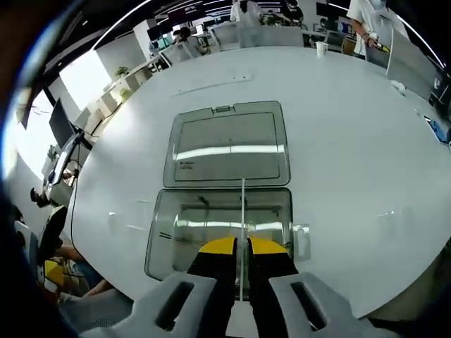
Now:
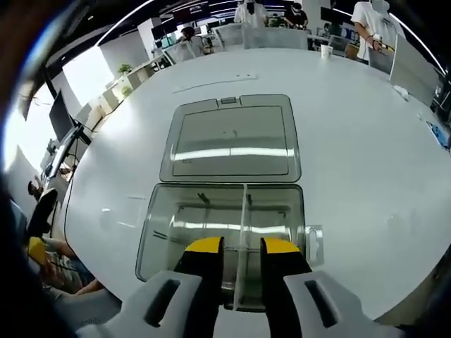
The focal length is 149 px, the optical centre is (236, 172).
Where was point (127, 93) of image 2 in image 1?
[125, 95]
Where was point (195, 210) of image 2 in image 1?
[196, 211]
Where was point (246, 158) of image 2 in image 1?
[241, 163]
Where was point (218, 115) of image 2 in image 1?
[214, 123]
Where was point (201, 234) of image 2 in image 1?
[203, 231]
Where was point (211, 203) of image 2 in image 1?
[210, 204]
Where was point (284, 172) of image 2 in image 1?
[275, 176]
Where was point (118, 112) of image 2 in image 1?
[118, 116]
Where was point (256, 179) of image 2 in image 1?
[250, 183]
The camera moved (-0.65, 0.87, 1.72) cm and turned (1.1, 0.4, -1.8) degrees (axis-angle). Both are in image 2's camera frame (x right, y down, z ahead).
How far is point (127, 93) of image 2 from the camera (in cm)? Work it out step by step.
In image 1: (125, 95)
Lens distortion: too large to triangulate
Estimated depth ≈ 270.6 cm
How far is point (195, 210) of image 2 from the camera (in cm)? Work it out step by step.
In image 1: (196, 211)
Lens distortion: small
With the camera's turn undone = (196, 211) rotated by (-1.1, -0.4, 1.8) degrees = (193, 213)
Disparity in y = 213 - 210 = 3 px, too small to triangulate
Estimated depth ≈ 18.3 cm
